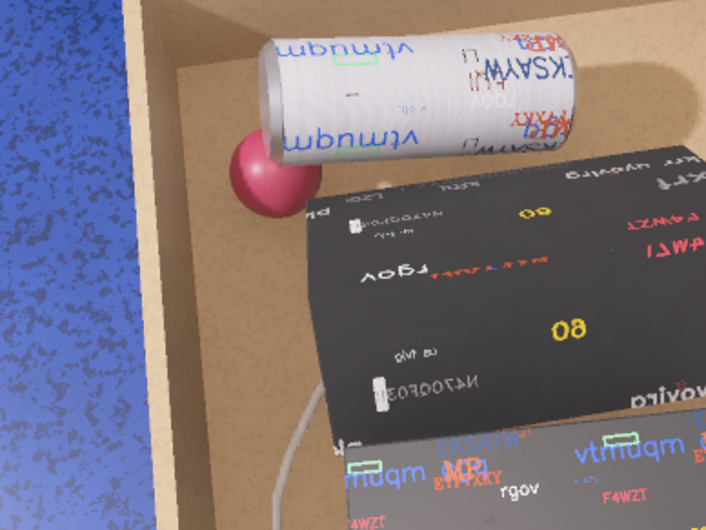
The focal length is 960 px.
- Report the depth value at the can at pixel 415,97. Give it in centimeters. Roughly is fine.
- about 39 centimetres
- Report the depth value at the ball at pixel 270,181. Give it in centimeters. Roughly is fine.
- about 43 centimetres
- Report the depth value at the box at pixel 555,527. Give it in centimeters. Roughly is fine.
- about 29 centimetres
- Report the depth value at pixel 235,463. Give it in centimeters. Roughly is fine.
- about 43 centimetres
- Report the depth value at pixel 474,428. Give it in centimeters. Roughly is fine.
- about 35 centimetres
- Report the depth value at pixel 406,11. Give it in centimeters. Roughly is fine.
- about 47 centimetres
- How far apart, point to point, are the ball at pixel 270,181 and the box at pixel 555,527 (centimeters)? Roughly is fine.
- about 21 centimetres
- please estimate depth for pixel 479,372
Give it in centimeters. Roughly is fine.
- about 34 centimetres
